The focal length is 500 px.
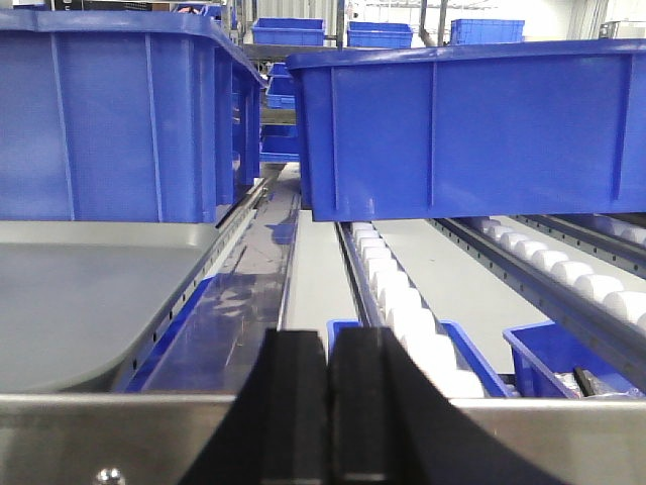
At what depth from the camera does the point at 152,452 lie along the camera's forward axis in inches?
6.65

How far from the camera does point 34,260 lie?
362 mm

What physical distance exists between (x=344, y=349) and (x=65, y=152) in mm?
344

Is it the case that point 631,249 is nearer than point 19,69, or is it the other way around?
point 19,69

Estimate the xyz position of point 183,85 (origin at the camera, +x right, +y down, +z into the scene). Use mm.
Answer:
(-101, -102, 363)

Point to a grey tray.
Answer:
[91,293]

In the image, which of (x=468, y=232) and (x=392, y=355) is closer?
(x=392, y=355)

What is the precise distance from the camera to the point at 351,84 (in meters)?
0.49

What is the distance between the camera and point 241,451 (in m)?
0.07

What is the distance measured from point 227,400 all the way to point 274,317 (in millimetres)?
99

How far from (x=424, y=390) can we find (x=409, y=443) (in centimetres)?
1.5

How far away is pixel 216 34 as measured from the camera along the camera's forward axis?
0.40m

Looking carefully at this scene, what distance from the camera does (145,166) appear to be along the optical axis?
1.233 ft

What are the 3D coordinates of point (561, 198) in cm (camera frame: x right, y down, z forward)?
(26.1, -3.0, 54.6)

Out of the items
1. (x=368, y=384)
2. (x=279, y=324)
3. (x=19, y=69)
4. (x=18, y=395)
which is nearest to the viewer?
(x=368, y=384)

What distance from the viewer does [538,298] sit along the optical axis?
0.40 m

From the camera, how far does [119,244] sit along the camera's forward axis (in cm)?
38.6

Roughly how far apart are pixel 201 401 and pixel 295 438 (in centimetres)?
11.0
